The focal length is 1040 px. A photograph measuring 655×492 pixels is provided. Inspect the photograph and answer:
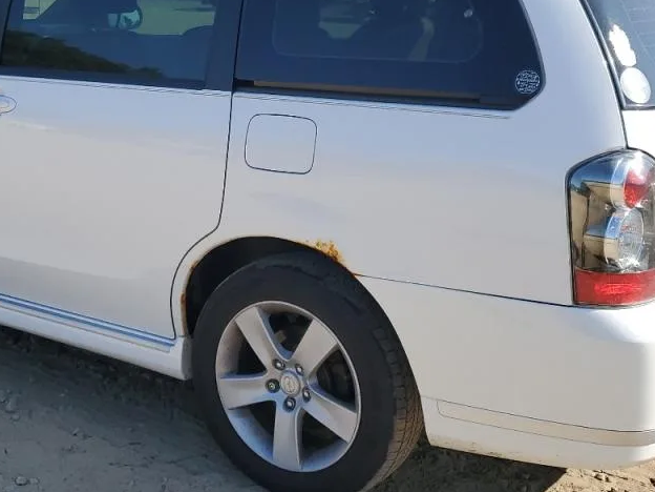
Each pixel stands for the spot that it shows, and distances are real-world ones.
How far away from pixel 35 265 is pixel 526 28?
1.90 m

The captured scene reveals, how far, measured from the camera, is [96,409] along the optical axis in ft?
12.7

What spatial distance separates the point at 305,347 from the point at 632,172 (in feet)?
3.51

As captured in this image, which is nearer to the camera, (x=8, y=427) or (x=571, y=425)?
(x=571, y=425)

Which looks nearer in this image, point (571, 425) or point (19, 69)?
point (571, 425)

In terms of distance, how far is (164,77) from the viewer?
130 inches

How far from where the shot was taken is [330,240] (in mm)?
2967

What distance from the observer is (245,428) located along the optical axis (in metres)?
3.35

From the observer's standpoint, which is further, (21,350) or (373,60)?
(21,350)

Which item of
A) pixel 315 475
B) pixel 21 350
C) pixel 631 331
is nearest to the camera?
pixel 631 331

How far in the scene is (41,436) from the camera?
11.9 ft

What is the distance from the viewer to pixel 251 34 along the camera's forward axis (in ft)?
10.3

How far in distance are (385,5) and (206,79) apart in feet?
2.01

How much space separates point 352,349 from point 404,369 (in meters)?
0.16

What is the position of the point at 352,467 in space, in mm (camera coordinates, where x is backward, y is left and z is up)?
(-3126, -68, -646)

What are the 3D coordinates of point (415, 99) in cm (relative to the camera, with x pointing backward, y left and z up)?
(-287, -24, 40)

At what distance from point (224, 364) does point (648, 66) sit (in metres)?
1.53

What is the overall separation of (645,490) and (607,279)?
3.82 ft

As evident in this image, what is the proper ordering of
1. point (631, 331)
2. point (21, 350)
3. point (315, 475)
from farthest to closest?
point (21, 350) > point (315, 475) > point (631, 331)

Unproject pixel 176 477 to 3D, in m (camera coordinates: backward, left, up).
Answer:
(-3.43, 0.50, -0.76)

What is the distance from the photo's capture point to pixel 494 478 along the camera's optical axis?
356cm

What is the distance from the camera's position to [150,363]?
3488 mm

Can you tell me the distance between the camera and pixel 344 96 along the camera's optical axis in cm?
296
